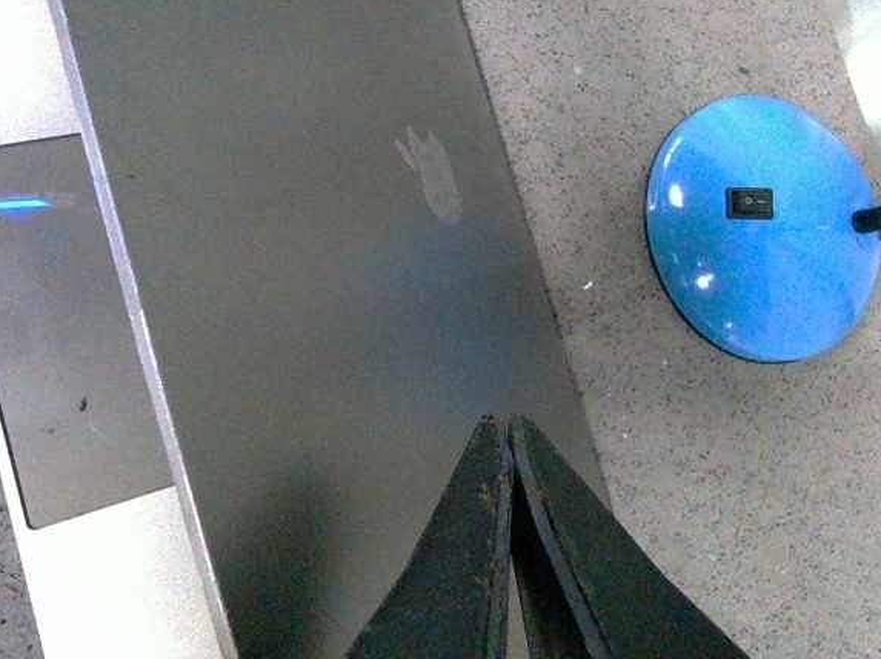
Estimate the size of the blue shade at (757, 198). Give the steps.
Real size ≈ 13.8 cm
Edge pixels: (743, 95), (781, 359)
Size in pixels = √((781 − 743)² + (359 − 95)²) = 267 px
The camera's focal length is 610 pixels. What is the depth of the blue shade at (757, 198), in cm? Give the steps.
Distance from the camera = focal length × real size / size in pixels = 610 × 13.8 / 267 = 31.5 cm
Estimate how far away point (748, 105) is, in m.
0.316
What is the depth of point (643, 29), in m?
0.318
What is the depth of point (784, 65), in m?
0.343
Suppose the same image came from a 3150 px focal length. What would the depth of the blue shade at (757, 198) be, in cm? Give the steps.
Distance from the camera = focal length × real size / size in pixels = 3150 × 13.8 / 267 = 162.8 cm
